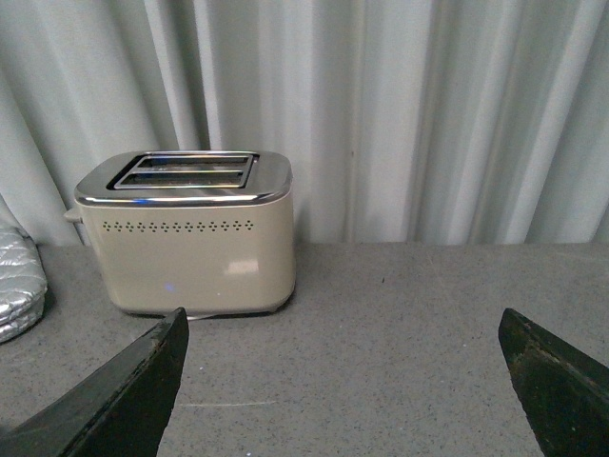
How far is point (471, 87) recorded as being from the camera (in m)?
0.56

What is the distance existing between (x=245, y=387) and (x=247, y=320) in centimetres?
10.5

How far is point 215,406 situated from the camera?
0.39 meters

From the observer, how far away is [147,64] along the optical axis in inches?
21.42

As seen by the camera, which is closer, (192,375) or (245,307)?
(192,375)

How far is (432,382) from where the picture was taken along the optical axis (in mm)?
414

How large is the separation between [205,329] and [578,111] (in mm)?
635

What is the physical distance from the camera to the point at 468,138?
58.5cm

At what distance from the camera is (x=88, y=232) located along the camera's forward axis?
0.44 meters

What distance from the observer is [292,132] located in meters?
0.60

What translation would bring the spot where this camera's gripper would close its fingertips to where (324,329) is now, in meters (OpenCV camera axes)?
(0.016, 0.101, 0.383)

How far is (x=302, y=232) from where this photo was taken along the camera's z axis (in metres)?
0.68

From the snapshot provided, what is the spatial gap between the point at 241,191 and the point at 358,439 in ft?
0.91

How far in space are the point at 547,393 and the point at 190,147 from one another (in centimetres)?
58.6

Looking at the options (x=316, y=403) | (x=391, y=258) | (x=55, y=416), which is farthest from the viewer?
(x=391, y=258)

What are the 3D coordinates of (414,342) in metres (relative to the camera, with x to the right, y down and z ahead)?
(0.134, 0.134, 0.465)

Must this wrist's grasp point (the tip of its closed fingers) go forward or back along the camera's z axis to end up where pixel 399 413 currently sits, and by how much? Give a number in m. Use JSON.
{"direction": "forward", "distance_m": 0.281}

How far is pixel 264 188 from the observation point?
16.79 inches

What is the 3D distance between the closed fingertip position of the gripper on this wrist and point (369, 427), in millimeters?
321

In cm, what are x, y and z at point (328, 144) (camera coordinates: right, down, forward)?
(3.8, -14.3, 60.9)

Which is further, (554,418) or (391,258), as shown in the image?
(391,258)

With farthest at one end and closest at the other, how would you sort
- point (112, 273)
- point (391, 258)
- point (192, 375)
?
point (391, 258) → point (112, 273) → point (192, 375)

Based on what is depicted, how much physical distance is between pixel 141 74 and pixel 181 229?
0.927 ft

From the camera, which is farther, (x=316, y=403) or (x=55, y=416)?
(x=316, y=403)

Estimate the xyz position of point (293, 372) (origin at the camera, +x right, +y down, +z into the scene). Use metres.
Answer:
(-0.013, 0.157, 0.426)

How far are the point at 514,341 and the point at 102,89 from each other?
1.952 ft

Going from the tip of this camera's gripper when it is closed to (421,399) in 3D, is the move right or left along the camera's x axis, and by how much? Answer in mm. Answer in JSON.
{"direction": "right", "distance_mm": 114}
